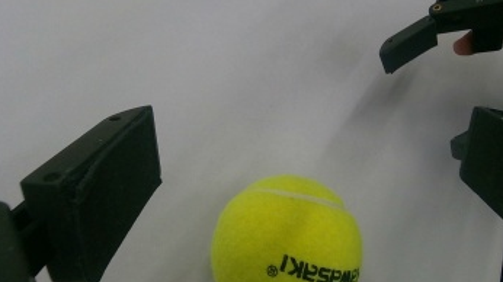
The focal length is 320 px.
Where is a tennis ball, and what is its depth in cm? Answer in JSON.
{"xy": [288, 239], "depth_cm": 11.5}
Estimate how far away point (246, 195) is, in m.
0.135
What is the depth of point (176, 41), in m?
0.227
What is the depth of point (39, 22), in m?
0.204
